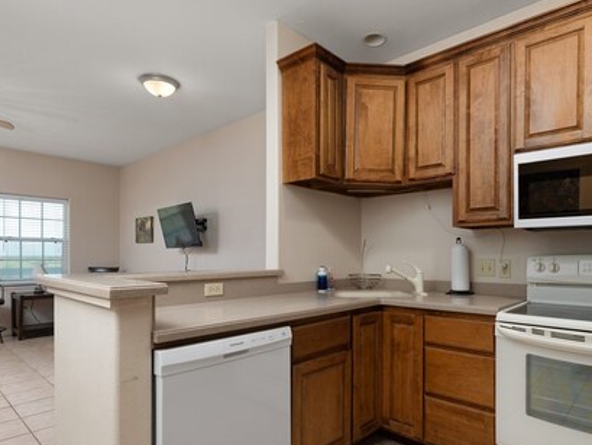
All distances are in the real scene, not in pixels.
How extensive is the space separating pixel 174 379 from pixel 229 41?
2399mm

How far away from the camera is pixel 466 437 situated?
1694mm

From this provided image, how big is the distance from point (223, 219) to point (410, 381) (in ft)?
10.7

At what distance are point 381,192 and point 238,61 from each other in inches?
61.2

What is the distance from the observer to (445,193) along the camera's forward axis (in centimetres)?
247

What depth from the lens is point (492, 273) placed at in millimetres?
2205

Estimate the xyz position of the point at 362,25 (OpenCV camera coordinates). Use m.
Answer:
(0.46, -1.27, 2.51)

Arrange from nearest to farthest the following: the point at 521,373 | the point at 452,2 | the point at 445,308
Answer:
1. the point at 521,373
2. the point at 445,308
3. the point at 452,2

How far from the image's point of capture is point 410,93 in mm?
2415

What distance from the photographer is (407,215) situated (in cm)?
270

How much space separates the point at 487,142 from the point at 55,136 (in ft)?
17.4

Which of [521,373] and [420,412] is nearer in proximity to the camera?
[521,373]

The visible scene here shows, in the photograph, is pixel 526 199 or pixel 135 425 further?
pixel 526 199

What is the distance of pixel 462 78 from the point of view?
216cm

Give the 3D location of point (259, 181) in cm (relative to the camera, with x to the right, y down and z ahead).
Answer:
(-36, -43, 427)

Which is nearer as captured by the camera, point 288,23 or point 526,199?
point 526,199

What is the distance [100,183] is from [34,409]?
4492 mm

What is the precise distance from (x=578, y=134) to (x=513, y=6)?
102 cm

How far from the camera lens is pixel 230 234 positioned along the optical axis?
461 centimetres

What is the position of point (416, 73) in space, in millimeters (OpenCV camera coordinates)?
(785, -944, 2401)

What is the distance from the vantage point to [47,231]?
6.27 meters

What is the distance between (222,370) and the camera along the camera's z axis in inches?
54.1

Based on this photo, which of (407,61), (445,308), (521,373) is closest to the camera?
(521,373)
